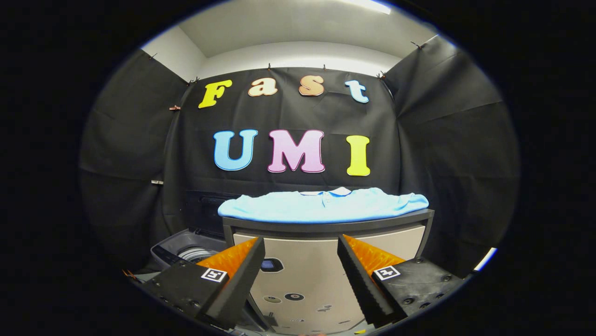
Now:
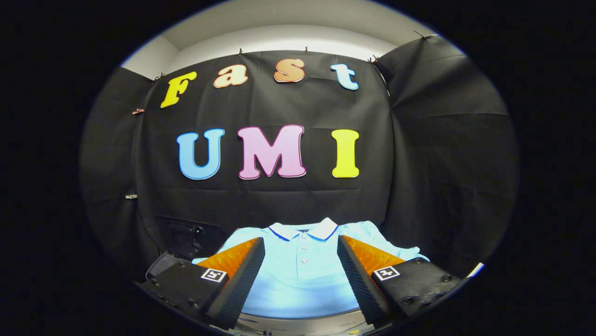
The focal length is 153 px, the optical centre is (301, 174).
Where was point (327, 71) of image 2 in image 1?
[342, 86]
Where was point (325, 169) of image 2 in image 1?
[341, 167]
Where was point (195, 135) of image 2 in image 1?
[231, 133]
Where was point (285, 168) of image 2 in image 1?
[307, 165]
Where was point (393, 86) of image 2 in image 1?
[397, 98]
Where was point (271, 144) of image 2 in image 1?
[296, 145]
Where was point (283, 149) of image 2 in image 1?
[306, 149]
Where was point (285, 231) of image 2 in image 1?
[310, 193]
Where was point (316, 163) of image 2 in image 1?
[334, 162]
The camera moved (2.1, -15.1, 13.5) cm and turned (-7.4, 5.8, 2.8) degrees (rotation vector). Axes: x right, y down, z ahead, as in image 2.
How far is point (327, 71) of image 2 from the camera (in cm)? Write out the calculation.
In image 1: (342, 86)
Lens distortion: too large to triangulate
Estimated depth ≈ 77.1 cm
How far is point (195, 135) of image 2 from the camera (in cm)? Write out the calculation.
In image 1: (231, 133)
Lens distortion: too large to triangulate
Estimated depth ≈ 70.2 cm
